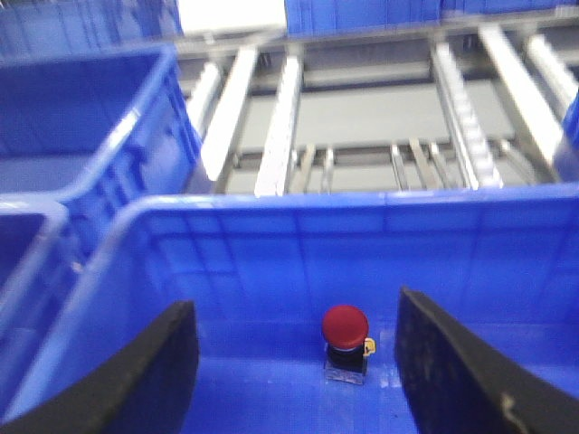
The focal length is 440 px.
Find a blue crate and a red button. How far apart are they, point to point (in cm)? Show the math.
Blue crate: pixel (262, 264), depth ≈ 39.7 cm
Red button: pixel (345, 325), depth ≈ 36.5 cm
Offset across the image ≈ 8.3 cm
Depth offset = 39.7 - 36.5 = 3.2 cm
Total distance = sqrt(offset across the image^2 + depth offset^2) = sqrt(8.3^2 + 3.2^2) = 8.9 cm
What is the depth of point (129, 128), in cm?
47.6
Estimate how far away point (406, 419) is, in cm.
38.6
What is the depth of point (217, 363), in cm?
43.4
